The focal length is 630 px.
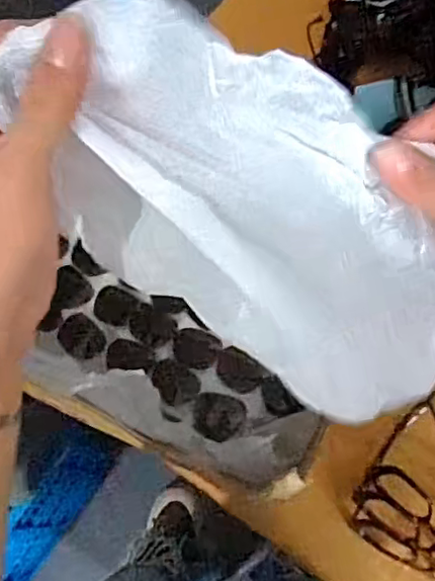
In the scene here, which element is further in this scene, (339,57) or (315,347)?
(339,57)

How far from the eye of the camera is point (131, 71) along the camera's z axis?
253 millimetres

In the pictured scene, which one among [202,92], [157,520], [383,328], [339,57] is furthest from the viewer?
[157,520]

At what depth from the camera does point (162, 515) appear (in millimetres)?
1290

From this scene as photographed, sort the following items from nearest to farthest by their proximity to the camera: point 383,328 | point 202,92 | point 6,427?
point 202,92 → point 6,427 → point 383,328

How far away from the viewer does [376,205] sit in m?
0.304

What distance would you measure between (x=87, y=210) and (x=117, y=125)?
60mm

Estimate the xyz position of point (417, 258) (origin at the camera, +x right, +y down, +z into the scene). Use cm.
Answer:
(10.3, -1.7, 31.9)

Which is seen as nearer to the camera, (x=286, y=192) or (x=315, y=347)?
(x=286, y=192)

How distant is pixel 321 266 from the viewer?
0.318m

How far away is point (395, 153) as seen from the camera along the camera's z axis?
0.992 feet

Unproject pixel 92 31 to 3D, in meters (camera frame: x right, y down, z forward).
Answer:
(-0.048, -0.100, 0.239)

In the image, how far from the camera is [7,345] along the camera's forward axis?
11.06 inches

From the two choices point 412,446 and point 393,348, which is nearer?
point 393,348

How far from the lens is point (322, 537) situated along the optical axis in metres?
0.618

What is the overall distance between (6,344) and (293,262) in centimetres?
14.1

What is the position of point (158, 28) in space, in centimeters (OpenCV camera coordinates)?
(-2.3, -10.3, 24.2)

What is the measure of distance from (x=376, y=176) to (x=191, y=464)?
15.65 inches

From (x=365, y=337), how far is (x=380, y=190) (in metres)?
0.083

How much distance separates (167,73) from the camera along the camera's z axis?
0.254m

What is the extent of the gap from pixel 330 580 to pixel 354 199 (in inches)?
17.69

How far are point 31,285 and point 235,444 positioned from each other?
1.208 ft

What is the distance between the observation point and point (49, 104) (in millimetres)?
237
